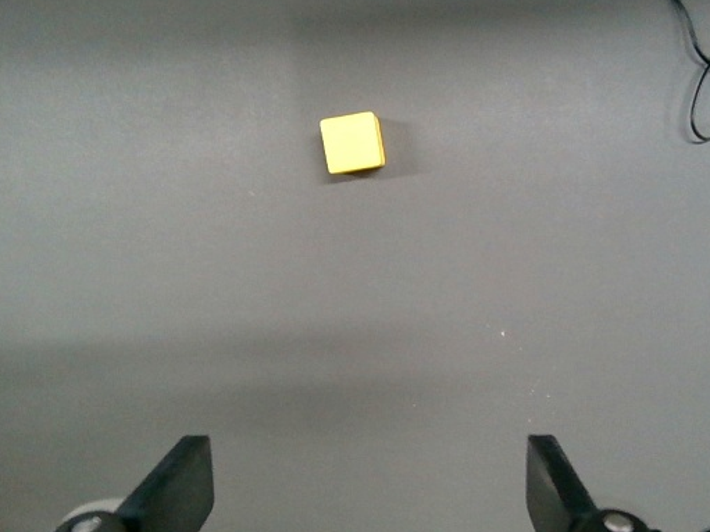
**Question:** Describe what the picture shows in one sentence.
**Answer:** A yellow block sits on a plain grey surface, with two dark gripper fingers at the bottom edge and a black cable at the upper right.

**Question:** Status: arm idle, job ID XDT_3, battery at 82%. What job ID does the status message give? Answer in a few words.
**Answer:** XDT_3

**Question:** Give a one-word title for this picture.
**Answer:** Block

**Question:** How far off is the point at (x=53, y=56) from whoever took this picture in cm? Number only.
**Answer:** 57.5

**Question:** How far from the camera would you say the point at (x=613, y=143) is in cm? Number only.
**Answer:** 50.9

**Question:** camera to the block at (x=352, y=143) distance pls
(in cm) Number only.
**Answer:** 49.7

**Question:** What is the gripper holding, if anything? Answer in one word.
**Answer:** Nothing

